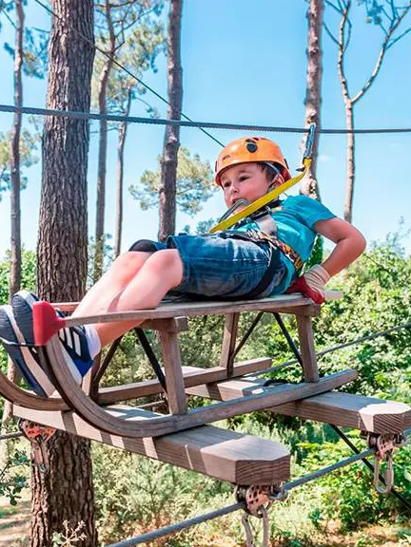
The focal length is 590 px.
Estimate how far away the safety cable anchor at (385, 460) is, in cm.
196.6
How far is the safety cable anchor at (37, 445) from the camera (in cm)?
193.2
